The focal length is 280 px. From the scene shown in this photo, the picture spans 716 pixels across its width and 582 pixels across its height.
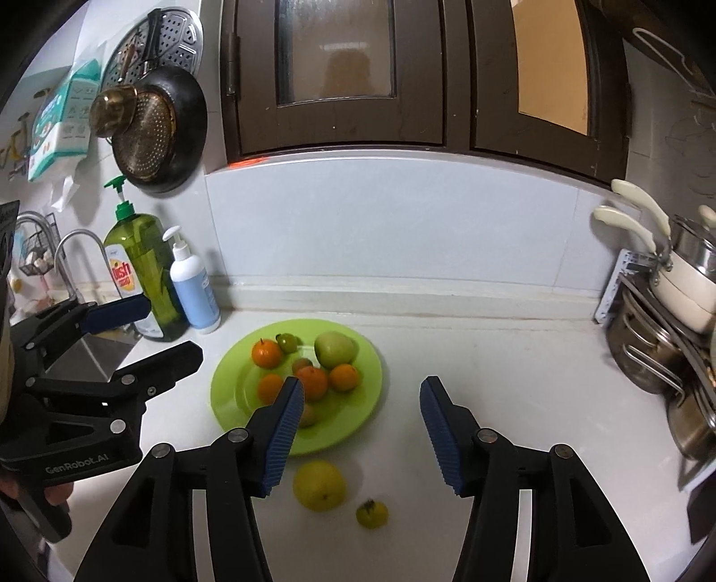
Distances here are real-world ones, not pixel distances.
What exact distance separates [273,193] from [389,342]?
0.281m

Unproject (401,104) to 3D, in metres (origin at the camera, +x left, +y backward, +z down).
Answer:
(-0.060, -0.332, -0.307)

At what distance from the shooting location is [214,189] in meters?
0.364

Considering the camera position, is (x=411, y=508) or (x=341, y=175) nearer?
(x=411, y=508)

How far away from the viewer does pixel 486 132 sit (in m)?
0.336

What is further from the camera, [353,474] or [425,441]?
[425,441]

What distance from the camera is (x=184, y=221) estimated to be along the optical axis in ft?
1.304

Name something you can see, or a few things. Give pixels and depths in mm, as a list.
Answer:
- counter (514, 357): 363 mm
- small yellow-green tomato (372, 512): 189 mm
- yellow citrus fruit (318, 485): 196 mm

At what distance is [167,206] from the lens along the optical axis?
14.93 inches

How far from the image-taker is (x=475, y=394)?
0.319 metres

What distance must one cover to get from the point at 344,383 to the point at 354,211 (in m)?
0.234

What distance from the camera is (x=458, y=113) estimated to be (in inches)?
12.86

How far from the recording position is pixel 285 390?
108mm

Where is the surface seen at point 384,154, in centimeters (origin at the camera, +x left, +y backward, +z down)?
(-3.2, -34.3, -21.5)

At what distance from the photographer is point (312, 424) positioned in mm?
281

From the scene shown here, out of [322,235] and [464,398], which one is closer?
[464,398]

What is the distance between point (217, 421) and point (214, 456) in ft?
0.922

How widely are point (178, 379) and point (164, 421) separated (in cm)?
26.0
